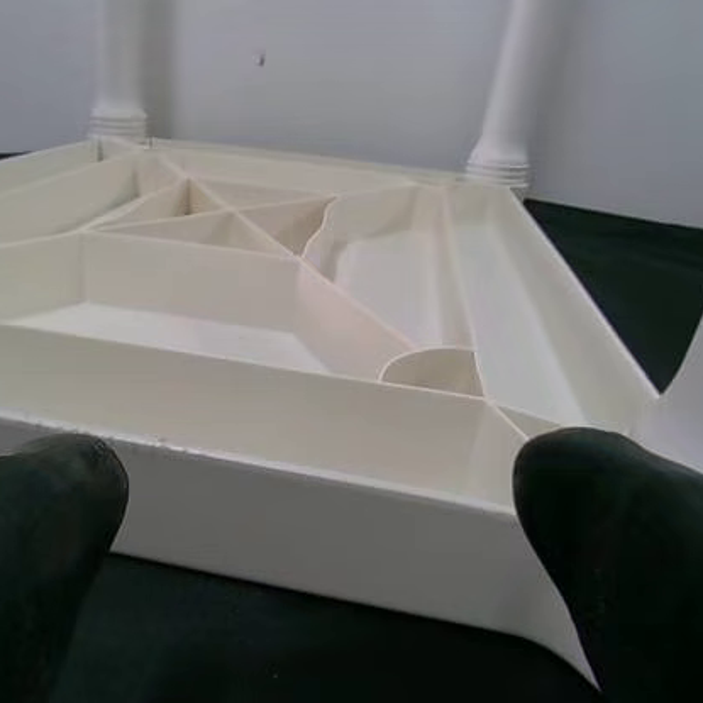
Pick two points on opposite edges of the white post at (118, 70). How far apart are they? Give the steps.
Actual span ≈ 3.5 cm
Edge pixels: (97, 70), (139, 70)
Span in the image = 139 - 97 = 42 px
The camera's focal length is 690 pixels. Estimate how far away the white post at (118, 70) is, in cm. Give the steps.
Depth = focal length · actual span / span in the image = 690 · 3.5 / 42 = 57.5 cm
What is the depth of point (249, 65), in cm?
62.8
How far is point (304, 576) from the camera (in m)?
0.164
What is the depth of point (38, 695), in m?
0.072
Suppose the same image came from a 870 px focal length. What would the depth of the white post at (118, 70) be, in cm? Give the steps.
Depth = focal length · actual span / span in the image = 870 · 3.5 / 42 = 72.5 cm
